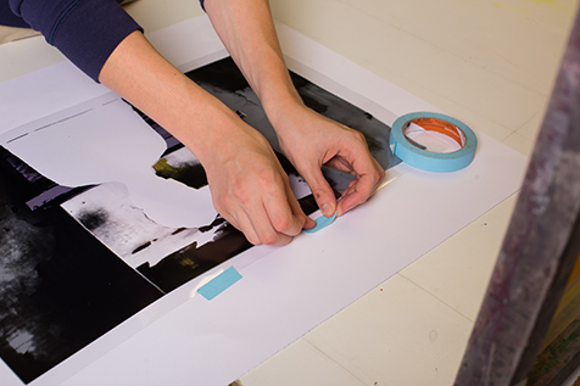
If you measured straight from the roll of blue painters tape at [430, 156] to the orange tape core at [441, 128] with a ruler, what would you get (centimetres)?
8.9

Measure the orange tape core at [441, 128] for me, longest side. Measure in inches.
2.9

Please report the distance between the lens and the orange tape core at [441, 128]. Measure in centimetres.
110.8

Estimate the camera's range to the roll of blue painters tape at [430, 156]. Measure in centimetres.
103.4

